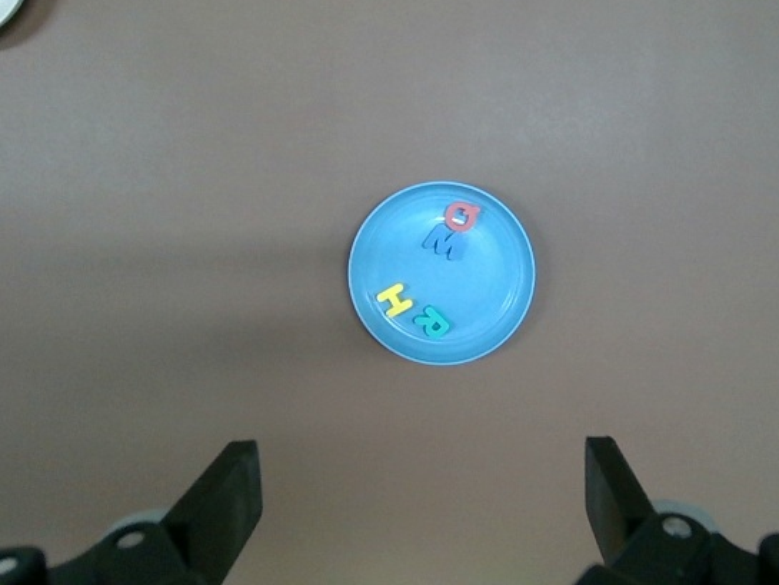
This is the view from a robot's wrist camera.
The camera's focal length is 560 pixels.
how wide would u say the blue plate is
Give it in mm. 198 mm
